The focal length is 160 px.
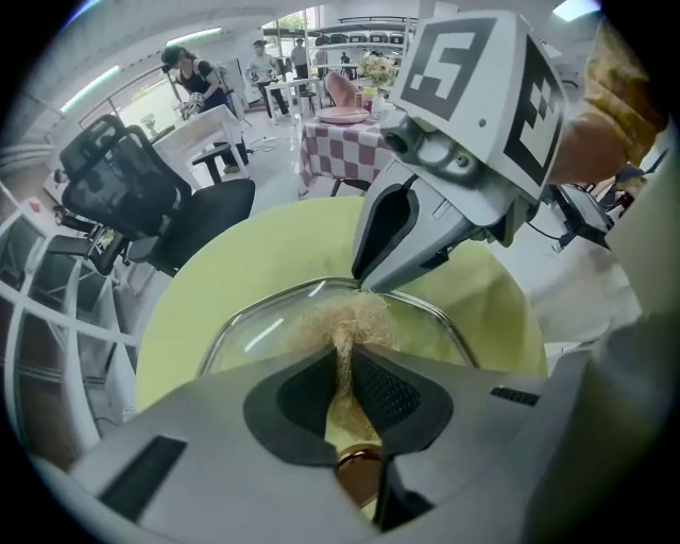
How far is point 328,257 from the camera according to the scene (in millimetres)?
187

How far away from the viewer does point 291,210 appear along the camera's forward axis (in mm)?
223

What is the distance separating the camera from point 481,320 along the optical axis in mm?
149

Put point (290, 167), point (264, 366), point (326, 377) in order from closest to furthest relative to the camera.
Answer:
1. point (264, 366)
2. point (326, 377)
3. point (290, 167)

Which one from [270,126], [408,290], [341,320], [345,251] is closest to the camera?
[341,320]

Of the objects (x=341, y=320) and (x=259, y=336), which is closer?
(x=341, y=320)

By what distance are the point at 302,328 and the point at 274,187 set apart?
1663 mm

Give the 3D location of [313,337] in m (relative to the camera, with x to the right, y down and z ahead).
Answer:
(-0.020, 0.055, 0.117)

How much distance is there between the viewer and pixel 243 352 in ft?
0.445

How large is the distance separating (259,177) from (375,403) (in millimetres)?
1988

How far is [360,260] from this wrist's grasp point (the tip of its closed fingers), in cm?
7.1

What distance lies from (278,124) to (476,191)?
367.3 centimetres

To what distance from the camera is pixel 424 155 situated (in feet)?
0.243

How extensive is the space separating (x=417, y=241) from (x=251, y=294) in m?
0.171

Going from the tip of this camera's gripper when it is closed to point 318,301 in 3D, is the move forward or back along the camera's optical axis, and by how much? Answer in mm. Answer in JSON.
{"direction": "forward", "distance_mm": 51}

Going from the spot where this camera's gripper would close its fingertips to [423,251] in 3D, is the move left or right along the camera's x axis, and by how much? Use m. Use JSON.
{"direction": "right", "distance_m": 0.043}

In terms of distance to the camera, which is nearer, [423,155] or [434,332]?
[423,155]

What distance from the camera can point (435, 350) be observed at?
13.7 centimetres

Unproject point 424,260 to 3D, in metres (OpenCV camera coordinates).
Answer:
(0.055, -0.004, 0.097)

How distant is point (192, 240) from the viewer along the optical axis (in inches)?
21.33

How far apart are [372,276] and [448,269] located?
12.1 centimetres

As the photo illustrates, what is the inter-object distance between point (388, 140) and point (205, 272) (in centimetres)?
24.7

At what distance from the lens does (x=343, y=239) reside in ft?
0.651

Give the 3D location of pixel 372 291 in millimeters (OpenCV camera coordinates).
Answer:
(27, 21, 133)

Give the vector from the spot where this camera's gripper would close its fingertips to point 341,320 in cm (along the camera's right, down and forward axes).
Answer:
(-0.7, -1.2, 1.1)

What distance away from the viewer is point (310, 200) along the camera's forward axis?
233 millimetres

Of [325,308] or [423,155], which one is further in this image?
[325,308]
